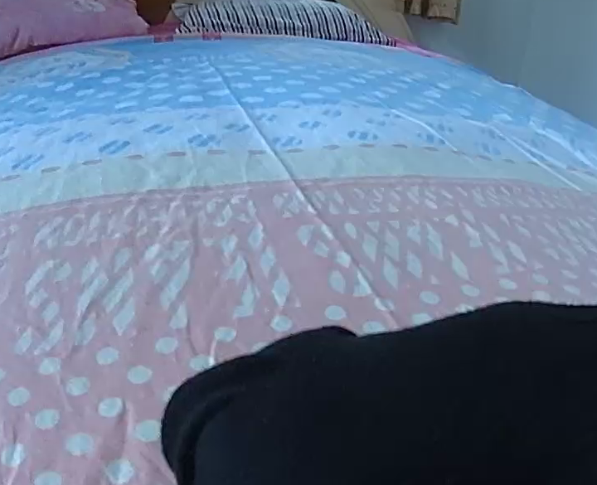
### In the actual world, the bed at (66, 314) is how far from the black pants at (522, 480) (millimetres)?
194 millimeters

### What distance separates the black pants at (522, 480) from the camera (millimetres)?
103 millimeters

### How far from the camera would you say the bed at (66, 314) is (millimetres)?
212 millimeters

